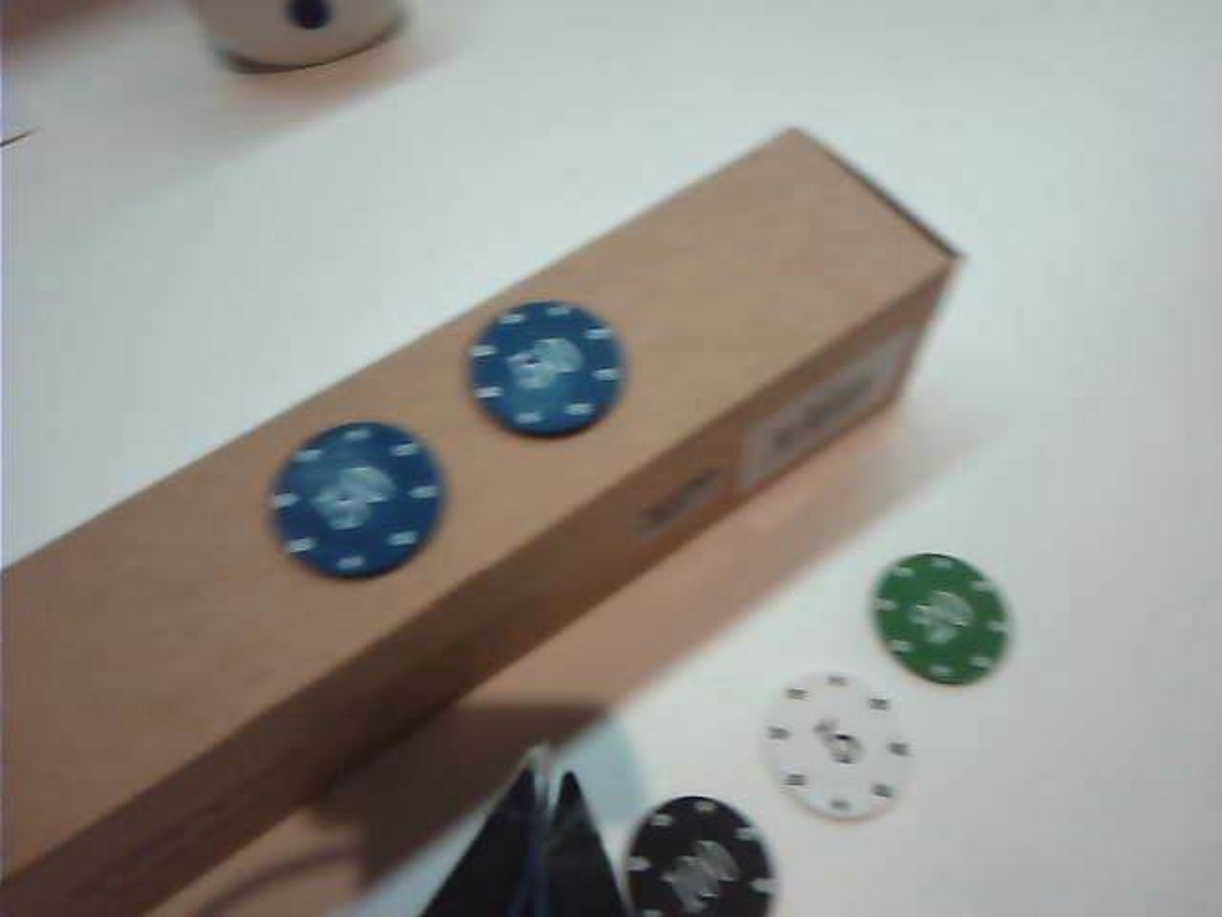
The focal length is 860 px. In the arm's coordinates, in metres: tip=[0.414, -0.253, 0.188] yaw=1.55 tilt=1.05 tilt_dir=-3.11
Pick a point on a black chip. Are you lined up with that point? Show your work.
Black chip: pixel (703, 854)
Spot straight below the gripper: (626, 909)
Gap right in the picture ≈ 0.020 m
Gap up in the picture ≈ 0.013 m
Picture right, in the arm's axes = (cos(yaw), sin(yaw)) = (cos(1.55), sin(1.55)) = (0.021, 1.000)
Picture up, in the arm's axes = (-sin(yaw), cos(yaw)) = (-1.000, 0.021)
Move = gap right * picture right + gap up * picture up = 0.020 * (0.021, 1.000) + 0.013 * (-1.000, 0.021) = (-0.013, 0.020) m
Goal = tip + move = (0.414, -0.253) + (-0.013, 0.020) = (0.401, -0.233) m
Distance to move = sqrt((-0.013)^2 + 0.020^2) = 0.024 m
Lined up (within 0.02 m)? 0.024 >= 0.02, so no
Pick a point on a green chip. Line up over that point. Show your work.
Green chip: pixel (940, 614)
Spot straight below the gripper: (626, 909)
Gap right in the picture ≈ 0.090 m
Gap up in the picture ≈ 0.079 m
Picture right, in the arm's axes = (cos(yaw), sin(yaw)) = (cos(1.55), sin(1.55)) = (0.021, 1.000)
Picture up, in the arm's axes = (-sin(yaw), cos(yaw)) = (-1.000, 0.021)
Move = gap right * picture right + gap up * picture up = 0.090 * (0.021, 1.000) + 0.079 * (-1.000, 0.021) = (-0.077, 0.092) m
Goal = tip + move = (0.414, -0.253) + (-0.077, 0.092) = (0.337, -0.161) m
Distance to move = sqrt((-0.077)^2 + 0.092^2) = 0.120 m
Lined up to begin with (within 0.02 m)? 0.120 >= 0.02, so no
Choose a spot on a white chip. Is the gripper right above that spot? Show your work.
White chip: pixel (835, 742)
Spot straight below the gripper: (626, 909)
Gap right in the picture ≈ 0.056 m
Gap up in the picture ≈ 0.042 m
Picture right, in the arm's axes = (cos(yaw), sin(yaw)) = (cos(1.55), sin(1.55)) = (0.021, 1.000)
Picture up, in the arm's axes = (-sin(yaw), cos(yaw)) = (-1.000, 0.021)
Move = gap right * picture right + gap up * picture up = 0.056 * (0.021, 1.000) + 0.042 * (-1.000, 0.021) = (-0.041, 0.057) m
Goal = tip + move = (0.414, -0.253) + (-0.041, 0.057) = (0.373, -0.196) m
Distance to move = sqrt((-0.041)^2 + 0.057^2) = 0.070 m
Lined up (within 0.02 m)? 0.070 >= 0.02, so no
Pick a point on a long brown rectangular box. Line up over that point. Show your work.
Long brown rectangular box: pixel (747, 251)
Spot straight below the gripper: (626, 909)
Gap right in the picture ≈ 0.033 m
Gap up in the picture ≈ 0.153 m
Picture right, in the arm's axes = (cos(yaw), sin(yaw)) = (cos(1.55), sin(1.55)) = (0.021, 1.000)
Picture up, in the arm's axes = (-sin(yaw), cos(yaw)) = (-1.000, 0.021)
Move = gap right * picture right + gap up * picture up = 0.033 * (0.021, 1.000) + 0.153 * (-1.000, 0.021) = (-0.152, 0.036) m
Goal = tip + move = (0.414, -0.253) + (-0.152, 0.036) = (0.262, -0.217) m
Distance to move = sqrt((-0.152)^2 + 0.036^2) = 0.156 m
Lined up to begin with (within 0.02 m)? 0.156 >= 0.02, so no
